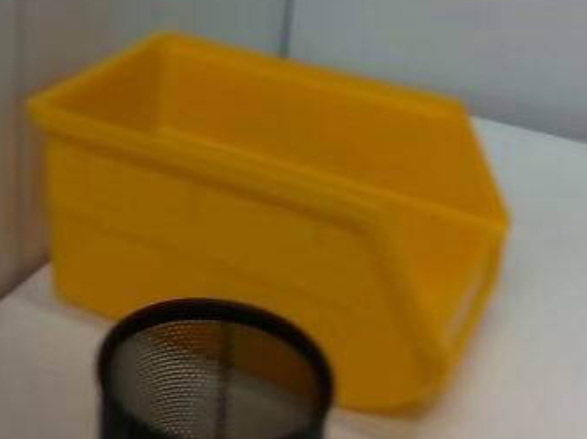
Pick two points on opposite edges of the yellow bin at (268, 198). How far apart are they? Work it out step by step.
Actual span: about 24.5 cm
Edges: (45, 170), (497, 277)
Apparent span = sqrt((497 - 45)^2 + (277 - 170)^2) = 464 px
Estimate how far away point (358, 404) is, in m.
0.506
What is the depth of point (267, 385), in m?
0.407
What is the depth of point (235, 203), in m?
0.494
